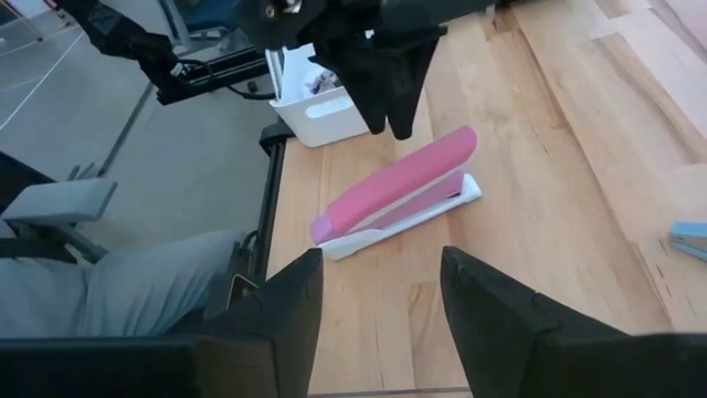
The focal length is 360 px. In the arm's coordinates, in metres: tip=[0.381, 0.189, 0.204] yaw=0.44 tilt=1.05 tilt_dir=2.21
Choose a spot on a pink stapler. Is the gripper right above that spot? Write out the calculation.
Pink stapler: pixel (423, 186)
Going straight down, the gripper lands at: (457, 390)
Offset right in the image ≈ 0.003 m
Offset up in the image ≈ 0.153 m
Image right, in the arm's axes = (cos(yaw), sin(yaw)) = (cos(0.44), sin(0.44)) = (0.905, 0.426)
Image up, in the arm's axes = (-sin(yaw), cos(yaw)) = (-0.426, 0.905)
Move = offset right × image right + offset up × image up = 0.003 × (0.905, 0.426) + 0.153 × (-0.426, 0.905) = (-0.062, 0.140) m
New position = tip + move = (0.381, 0.189) + (-0.062, 0.140) = (0.319, 0.329) m
Distance to move = √((-0.062)² + 0.140²) = 0.153 m
Lined up (within 0.02 m)? 0.153 ≥ 0.02, so no
